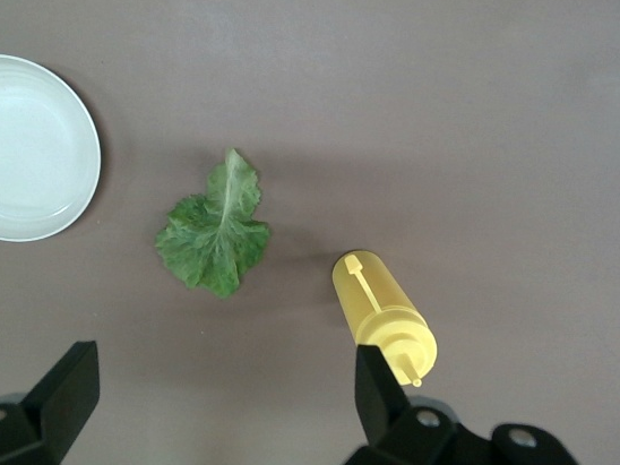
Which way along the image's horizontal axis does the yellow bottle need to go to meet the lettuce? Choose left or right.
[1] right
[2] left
2
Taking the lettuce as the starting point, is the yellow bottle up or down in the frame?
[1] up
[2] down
2
